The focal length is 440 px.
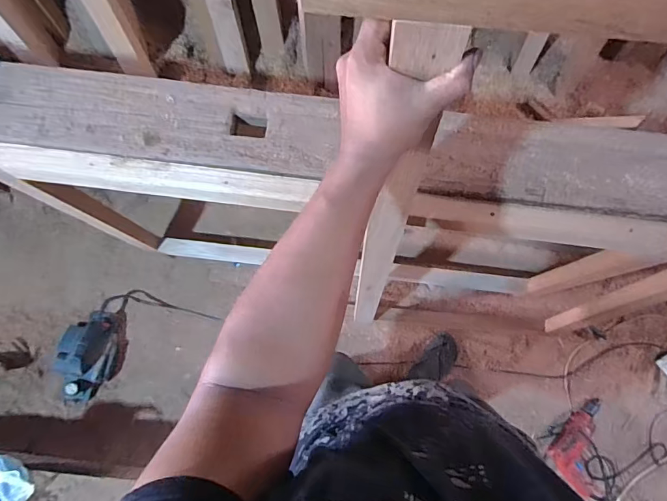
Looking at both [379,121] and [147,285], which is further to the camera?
[147,285]

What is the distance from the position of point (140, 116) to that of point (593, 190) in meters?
0.719

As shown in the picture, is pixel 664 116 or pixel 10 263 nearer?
pixel 664 116

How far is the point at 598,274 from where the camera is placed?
3.019 feet

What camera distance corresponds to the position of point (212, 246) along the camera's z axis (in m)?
1.430

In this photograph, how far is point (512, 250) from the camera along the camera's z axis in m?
1.339

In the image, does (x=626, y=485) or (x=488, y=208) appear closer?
(x=488, y=208)

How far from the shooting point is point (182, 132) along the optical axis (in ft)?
2.382

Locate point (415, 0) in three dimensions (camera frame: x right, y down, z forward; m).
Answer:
(0.057, -0.169, 0.310)

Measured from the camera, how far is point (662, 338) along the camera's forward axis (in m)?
1.333

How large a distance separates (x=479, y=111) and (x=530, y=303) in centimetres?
60.5

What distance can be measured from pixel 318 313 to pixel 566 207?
51.2 cm

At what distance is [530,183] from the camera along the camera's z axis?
2.214 feet

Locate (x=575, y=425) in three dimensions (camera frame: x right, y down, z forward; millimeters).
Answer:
(757, 548, 1293)

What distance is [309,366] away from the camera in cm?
36.7

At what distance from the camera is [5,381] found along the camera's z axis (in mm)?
1263

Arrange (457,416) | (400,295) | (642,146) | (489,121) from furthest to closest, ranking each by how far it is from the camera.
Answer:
(400,295) → (489,121) → (642,146) → (457,416)

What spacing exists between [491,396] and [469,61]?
128.1 centimetres

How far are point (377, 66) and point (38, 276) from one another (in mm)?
1428

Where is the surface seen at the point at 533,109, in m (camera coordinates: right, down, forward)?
(0.563, -0.392, 1.235)

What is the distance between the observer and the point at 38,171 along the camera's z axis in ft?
2.442

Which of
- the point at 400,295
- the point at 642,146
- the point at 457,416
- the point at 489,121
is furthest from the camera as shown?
the point at 400,295

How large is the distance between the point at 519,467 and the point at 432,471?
2.84 inches
